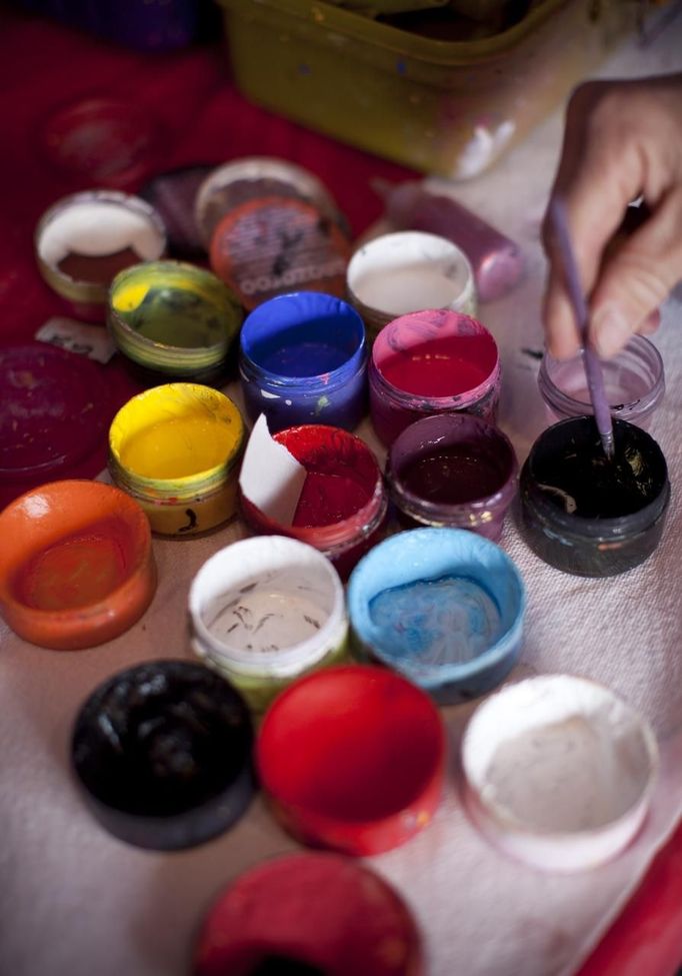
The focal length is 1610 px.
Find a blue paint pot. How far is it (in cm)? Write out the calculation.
Position in the image: (440, 611)
Endpoints: (358, 563), (516, 657)
Size in the image = √((516 − 358)² + (657 − 563)²) = 184 px
True size ≈ 4.2 cm
Distance from the camera = focal length × true size ÷ size in the image = 1610 × 4.2 ÷ 184 = 36.8 cm
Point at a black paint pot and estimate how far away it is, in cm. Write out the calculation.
Position in the image: (165, 755)
Endpoints: (149, 663), (181, 847)
Size in the image = √((181 − 149)² + (847 − 663)²) = 187 px
True size ≈ 4.0 cm
Distance from the camera = focal length × true size ÷ size in the image = 1610 × 4.0 ÷ 187 = 34.4 cm
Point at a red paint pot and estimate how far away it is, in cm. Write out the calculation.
Position in the image: (352, 758)
Endpoints: (272, 704), (432, 814)
Size in the image = √((432 − 272)² + (814 − 704)²) = 194 px
True size ≈ 4.1 cm
Distance from the camera = focal length × true size ÷ size in the image = 1610 × 4.1 ÷ 194 = 34.0 cm
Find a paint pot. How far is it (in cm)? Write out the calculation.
Position in the image: (559, 771)
Endpoints: (479, 705), (633, 835)
Size in the image = √((633 − 479)² + (835 − 705)²) = 202 px
True size ≈ 4.3 cm
Distance from the camera = focal length × true size ÷ size in the image = 1610 × 4.3 ÷ 202 = 34.3 cm
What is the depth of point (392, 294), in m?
0.441
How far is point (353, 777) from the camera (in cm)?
34.4
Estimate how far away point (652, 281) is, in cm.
36.1
